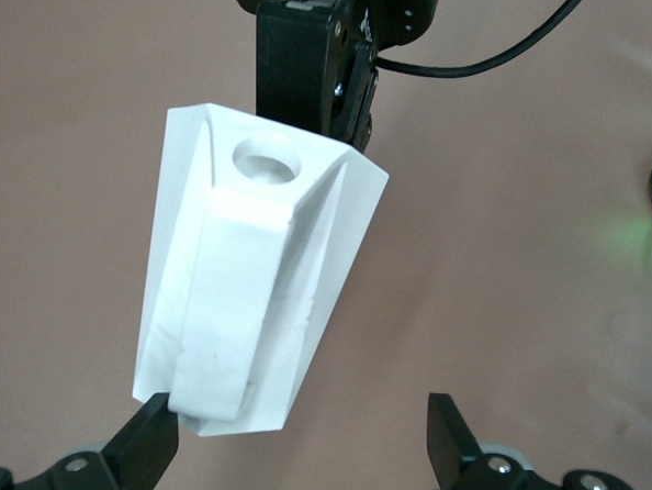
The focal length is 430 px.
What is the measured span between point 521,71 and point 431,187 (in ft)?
0.766

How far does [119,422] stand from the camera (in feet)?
1.639

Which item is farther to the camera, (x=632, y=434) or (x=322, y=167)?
(x=632, y=434)

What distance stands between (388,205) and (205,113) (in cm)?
44.9

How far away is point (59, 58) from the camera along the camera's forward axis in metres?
0.553

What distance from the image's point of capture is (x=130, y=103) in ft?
1.822

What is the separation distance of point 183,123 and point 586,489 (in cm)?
16.1

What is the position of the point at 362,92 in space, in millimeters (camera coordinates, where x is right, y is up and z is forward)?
(20, 81, 228)

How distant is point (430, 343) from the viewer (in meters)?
0.558

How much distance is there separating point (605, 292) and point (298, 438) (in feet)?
1.558

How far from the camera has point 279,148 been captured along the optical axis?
0.469ft

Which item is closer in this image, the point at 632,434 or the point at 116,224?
the point at 116,224

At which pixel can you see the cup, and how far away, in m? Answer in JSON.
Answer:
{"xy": [248, 264], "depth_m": 0.126}

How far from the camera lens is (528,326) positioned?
1.896ft

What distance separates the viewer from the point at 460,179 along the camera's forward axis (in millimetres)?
596

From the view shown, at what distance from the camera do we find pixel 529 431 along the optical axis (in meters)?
0.558

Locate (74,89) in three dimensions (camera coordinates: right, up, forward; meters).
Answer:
(-0.323, 0.199, 0.549)

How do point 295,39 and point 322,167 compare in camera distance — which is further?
point 295,39
